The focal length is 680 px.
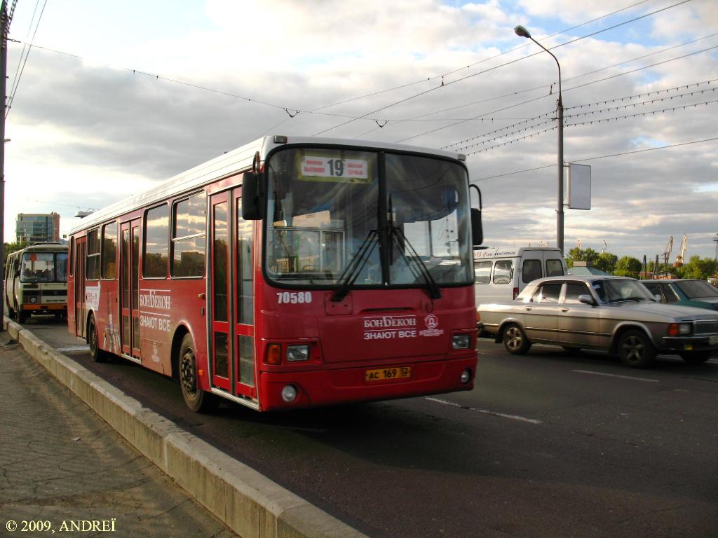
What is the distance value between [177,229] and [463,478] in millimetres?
4818

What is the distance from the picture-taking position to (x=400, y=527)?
4.39 meters

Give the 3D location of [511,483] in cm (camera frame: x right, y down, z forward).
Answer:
(119, 168, 536)

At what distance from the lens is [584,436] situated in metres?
6.89

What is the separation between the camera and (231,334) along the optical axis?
6.77 m

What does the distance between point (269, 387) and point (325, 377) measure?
0.51 meters

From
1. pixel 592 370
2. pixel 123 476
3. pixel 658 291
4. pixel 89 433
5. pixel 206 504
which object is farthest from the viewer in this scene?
pixel 658 291

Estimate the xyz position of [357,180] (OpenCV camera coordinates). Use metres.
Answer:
(-0.02, -0.84, 6.48)

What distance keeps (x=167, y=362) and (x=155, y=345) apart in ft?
2.18

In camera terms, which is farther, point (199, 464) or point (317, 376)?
point (317, 376)

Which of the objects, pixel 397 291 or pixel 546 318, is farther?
pixel 546 318

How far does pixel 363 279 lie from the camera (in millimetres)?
6324

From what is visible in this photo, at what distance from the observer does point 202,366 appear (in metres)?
7.52

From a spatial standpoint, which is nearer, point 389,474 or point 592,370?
point 389,474

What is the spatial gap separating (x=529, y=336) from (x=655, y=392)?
4612mm

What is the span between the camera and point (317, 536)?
3549mm

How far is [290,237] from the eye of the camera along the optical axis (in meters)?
6.12

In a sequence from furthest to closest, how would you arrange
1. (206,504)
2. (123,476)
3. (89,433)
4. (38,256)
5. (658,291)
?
(38,256) > (658,291) > (89,433) > (123,476) > (206,504)

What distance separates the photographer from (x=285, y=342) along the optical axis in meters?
5.93

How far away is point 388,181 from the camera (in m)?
6.64

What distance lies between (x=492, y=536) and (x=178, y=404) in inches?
219

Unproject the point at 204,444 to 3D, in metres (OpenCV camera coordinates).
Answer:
(-1.21, 1.38, 5.36)

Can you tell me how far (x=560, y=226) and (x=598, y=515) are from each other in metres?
19.9
